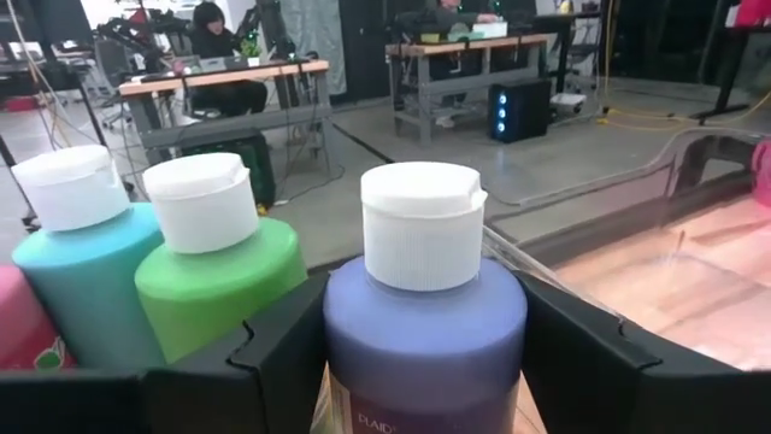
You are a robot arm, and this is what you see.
1. Which lies at the greater depth: the green bottle at (225,265) or the white flip cap at (424,198)?
[a] the green bottle
[b] the white flip cap
[a] the green bottle
2. Set the gripper width for the white flip cap at (424,198): how wide is it?
2.4 centimetres
3. Estimate, in the real 3D scene, the distance from the white flip cap at (424,198) to the green bottle at (225,265).
[a] 11.3 centimetres
[b] 6.7 centimetres
[c] 19.1 centimetres
[b] 6.7 centimetres
